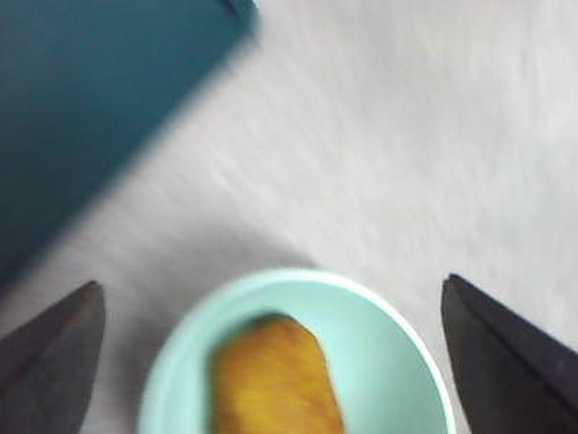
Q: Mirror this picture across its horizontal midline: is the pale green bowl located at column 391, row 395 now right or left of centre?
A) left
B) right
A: B
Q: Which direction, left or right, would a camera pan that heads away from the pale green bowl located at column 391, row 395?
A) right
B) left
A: B
